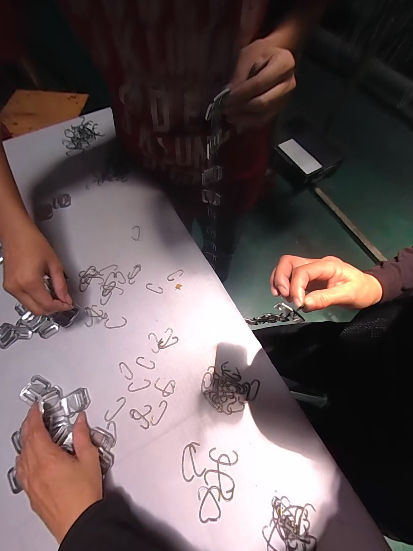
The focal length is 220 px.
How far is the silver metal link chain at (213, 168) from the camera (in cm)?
42.5
